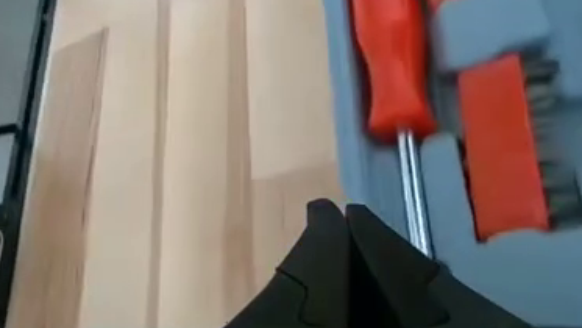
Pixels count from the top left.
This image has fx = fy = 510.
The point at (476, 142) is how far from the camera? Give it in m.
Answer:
0.132 metres
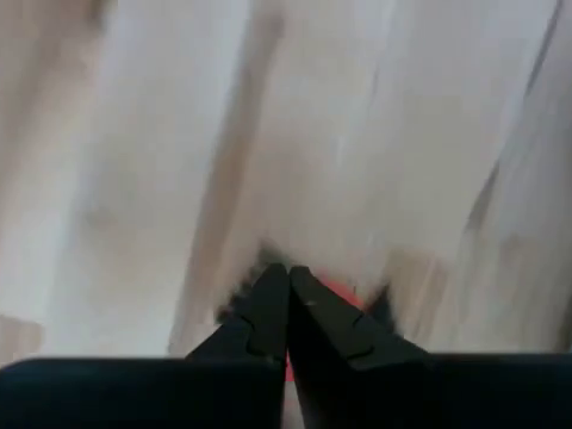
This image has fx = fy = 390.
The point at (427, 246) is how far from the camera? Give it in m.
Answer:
0.129 metres
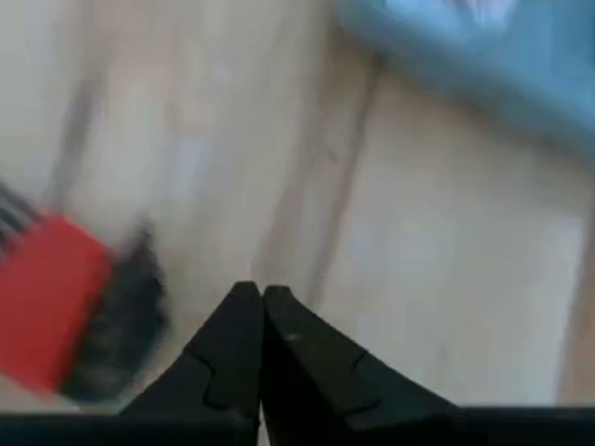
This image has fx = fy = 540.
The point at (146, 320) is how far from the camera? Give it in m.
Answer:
0.117 metres
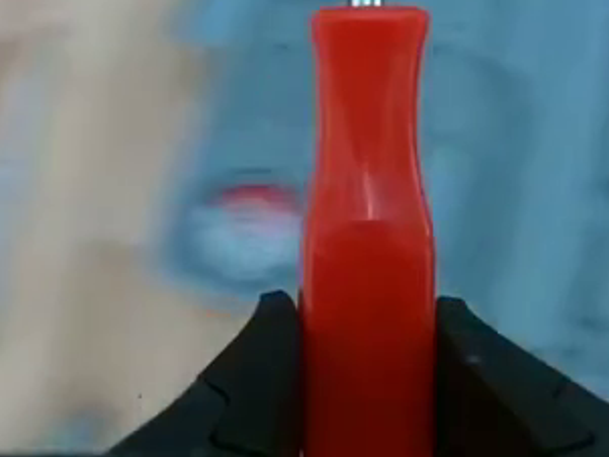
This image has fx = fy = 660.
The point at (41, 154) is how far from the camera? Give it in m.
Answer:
0.243 metres
